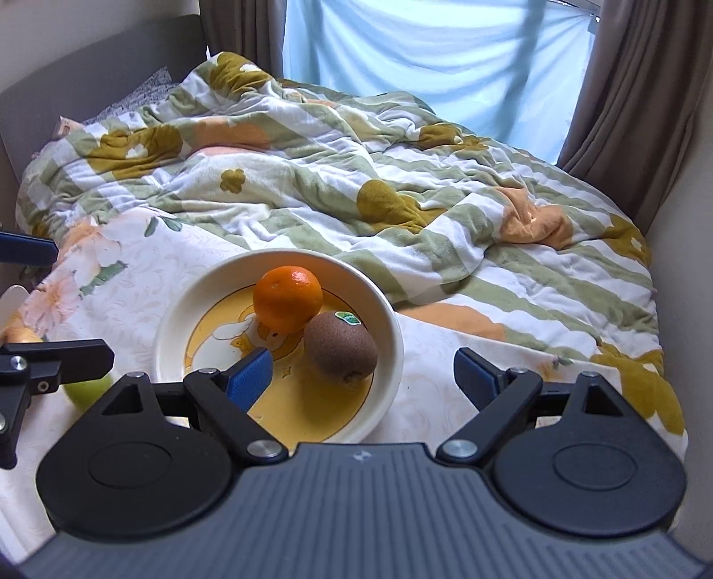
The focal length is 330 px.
<question>Which side of centre would the green fruit located at (87, 394) appear on in a copy of this photo wrongly mirrored left-to-right once, right or left?</question>
<answer>Right.</answer>
<question>If the green fruit located at (87, 394) swapped spots with whatever lies at the centre of the frame, would the green fruit located at (87, 394) head right or left?</question>
<answer>Right.</answer>
